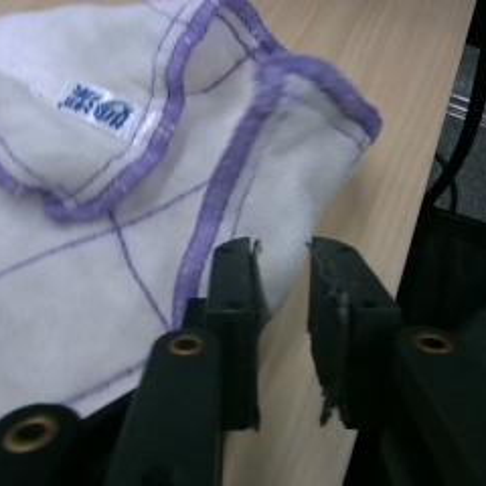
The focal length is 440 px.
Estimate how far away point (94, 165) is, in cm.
14.3
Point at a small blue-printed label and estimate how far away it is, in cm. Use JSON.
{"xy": [88, 100], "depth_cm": 15.3}
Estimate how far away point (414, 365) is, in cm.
6.4
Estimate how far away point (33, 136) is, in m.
0.139
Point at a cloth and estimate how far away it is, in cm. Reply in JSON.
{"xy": [57, 146], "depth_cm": 14.0}
